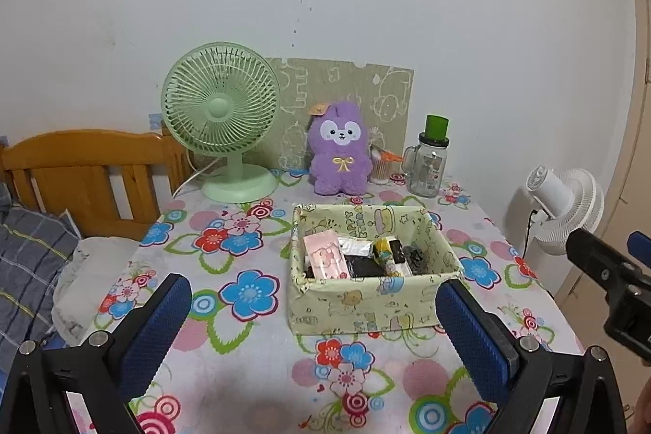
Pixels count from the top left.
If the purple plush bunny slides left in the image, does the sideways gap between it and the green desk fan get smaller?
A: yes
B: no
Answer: A
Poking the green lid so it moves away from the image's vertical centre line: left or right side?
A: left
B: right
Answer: A
